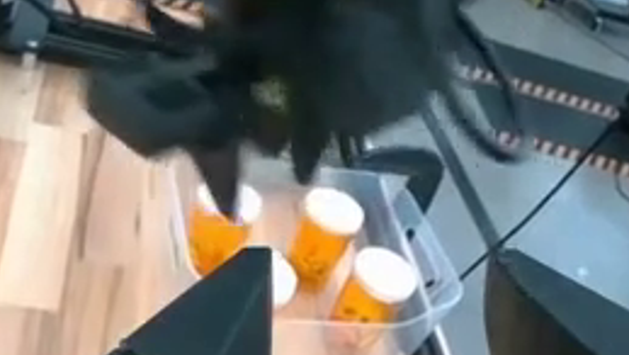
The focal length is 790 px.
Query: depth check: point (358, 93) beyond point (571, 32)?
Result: nope
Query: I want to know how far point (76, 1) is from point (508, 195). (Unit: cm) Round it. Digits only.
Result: 211
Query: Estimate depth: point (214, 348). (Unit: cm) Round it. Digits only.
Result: 7
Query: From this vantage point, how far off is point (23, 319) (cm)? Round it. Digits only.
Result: 50
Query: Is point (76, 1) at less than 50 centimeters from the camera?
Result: nope
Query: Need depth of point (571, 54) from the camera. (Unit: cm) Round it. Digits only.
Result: 414
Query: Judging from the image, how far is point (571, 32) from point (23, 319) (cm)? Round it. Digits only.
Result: 437
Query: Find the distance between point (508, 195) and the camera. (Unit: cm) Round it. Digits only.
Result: 271
